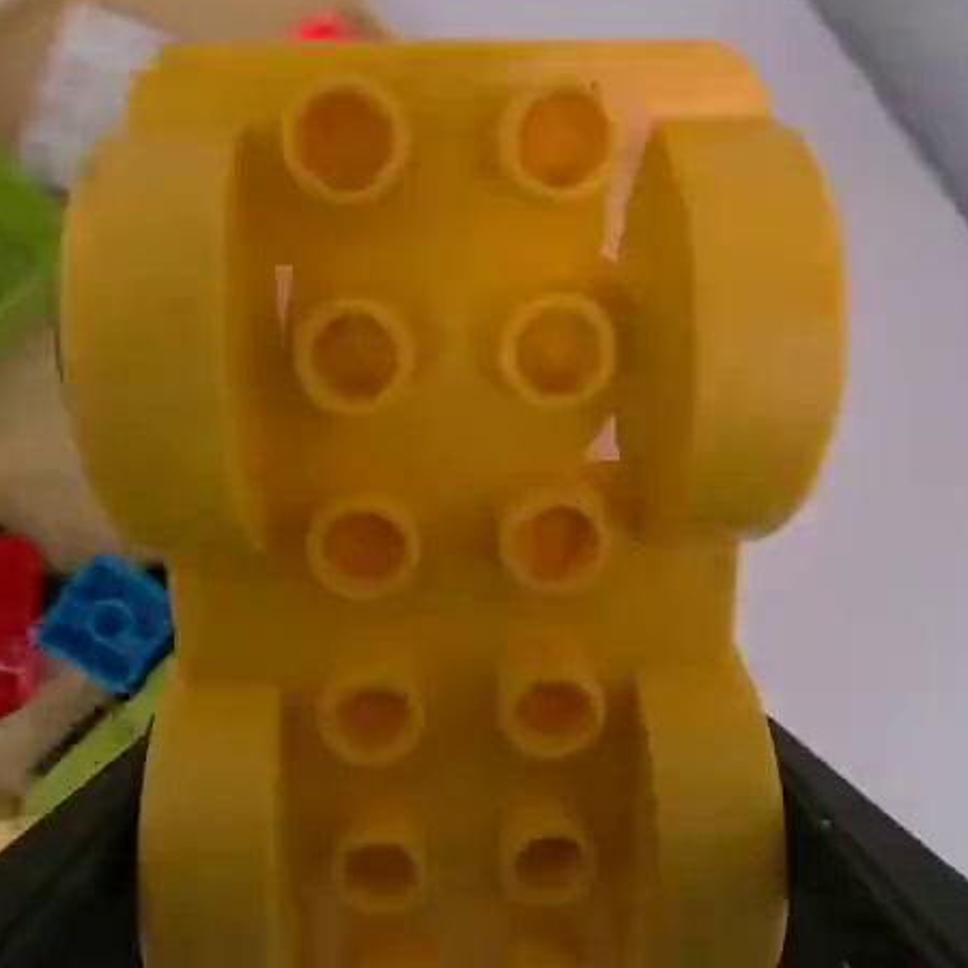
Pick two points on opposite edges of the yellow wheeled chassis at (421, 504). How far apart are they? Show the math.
Real span ≈ 5.6 cm
Edges: (106, 504), (801, 504)
Apparent span = 801 − 106 = 695 px
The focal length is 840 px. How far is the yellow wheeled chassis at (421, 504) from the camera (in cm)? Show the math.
Depth = focal length × real span / apparent span = 840 × 5.6 / 695 = 6.8 cm
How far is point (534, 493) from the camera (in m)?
0.073
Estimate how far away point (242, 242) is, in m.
0.066
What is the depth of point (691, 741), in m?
0.074
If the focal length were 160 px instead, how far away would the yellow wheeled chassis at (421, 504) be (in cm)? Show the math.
Depth = focal length × real span / apparent span = 160 × 5.6 / 695 = 1.3 cm
